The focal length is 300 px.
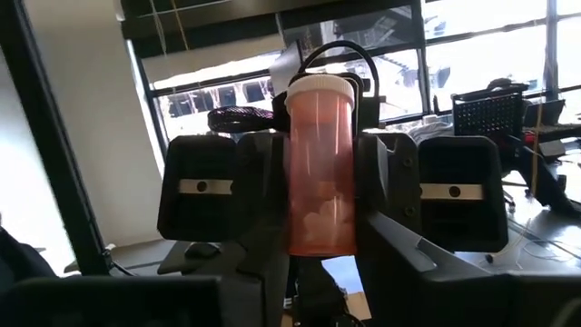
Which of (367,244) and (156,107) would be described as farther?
(156,107)

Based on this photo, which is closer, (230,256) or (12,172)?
(230,256)

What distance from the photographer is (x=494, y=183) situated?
166 mm

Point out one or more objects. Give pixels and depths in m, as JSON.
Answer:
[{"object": "bottle", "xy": [320, 163], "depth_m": 0.100}]

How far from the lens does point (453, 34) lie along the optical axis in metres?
3.359

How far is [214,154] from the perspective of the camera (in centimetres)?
17.7

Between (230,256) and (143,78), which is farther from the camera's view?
(143,78)

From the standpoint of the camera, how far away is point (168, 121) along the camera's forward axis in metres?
3.538

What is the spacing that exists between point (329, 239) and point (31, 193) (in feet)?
10.602

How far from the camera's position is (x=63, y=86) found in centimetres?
312.7

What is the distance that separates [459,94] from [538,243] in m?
1.256

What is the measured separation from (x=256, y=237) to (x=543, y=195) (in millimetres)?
3311

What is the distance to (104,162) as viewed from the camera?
3299mm

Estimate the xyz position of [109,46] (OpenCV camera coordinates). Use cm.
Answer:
(-199.6, -124.1, 309.9)

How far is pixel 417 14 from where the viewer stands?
3.373 metres

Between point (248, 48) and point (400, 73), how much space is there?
182.1cm

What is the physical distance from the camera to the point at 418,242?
0.074 metres

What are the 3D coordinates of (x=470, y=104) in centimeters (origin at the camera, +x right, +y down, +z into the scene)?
(116.1, -39.1, 195.4)
